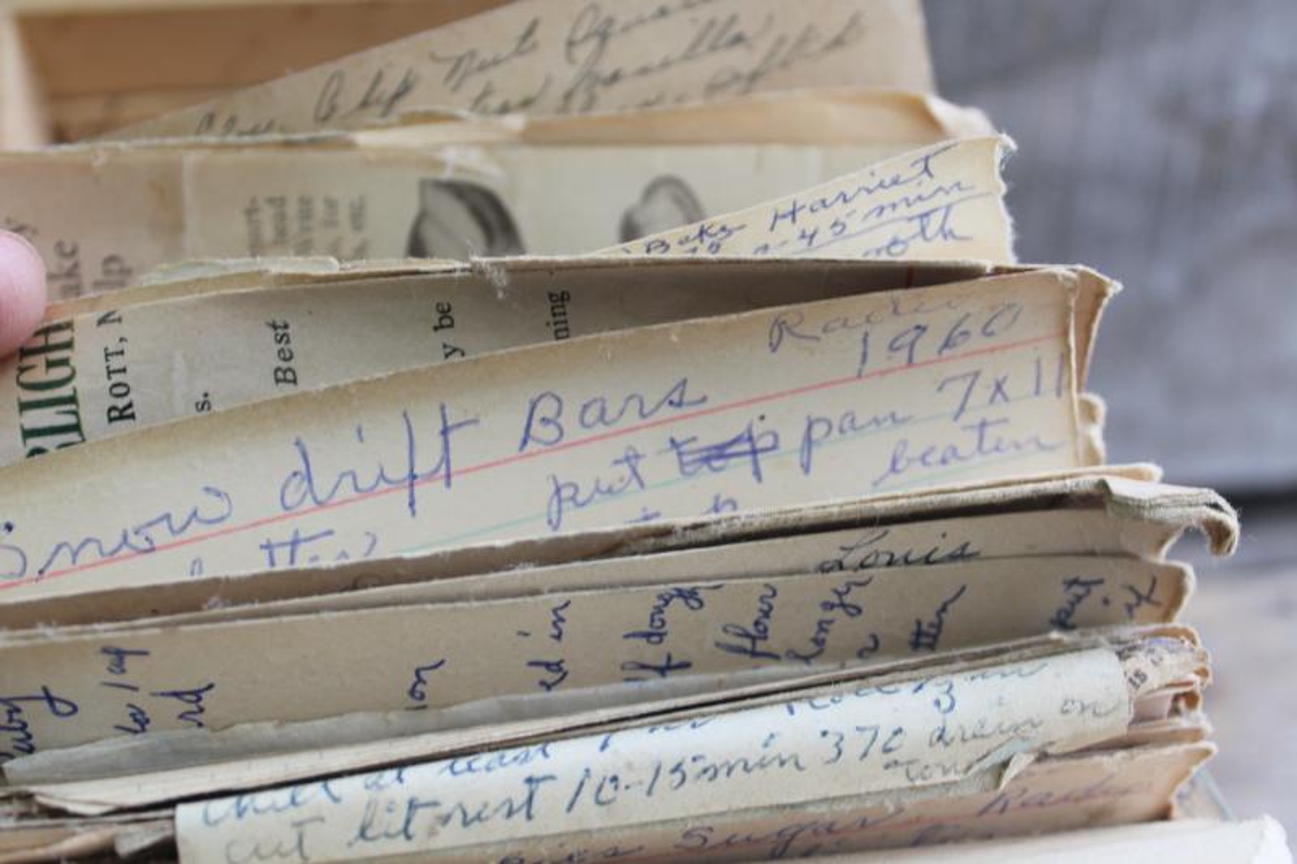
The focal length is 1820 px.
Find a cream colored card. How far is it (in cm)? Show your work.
Position in the image: (524, 723)
Opposite edges: (13, 780), (1197, 650)
Size in pixels = sqrt((1197 - 13)^2 + (780 - 650)^2) = 1191 px
Physical size ≈ 11.8 cm
Depth = focal length * physical size / size in pixels = 1820 * 11.8 / 1191 = 18.0 cm
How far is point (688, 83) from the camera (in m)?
0.227
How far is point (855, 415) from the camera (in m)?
0.189
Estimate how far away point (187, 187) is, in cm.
21.2
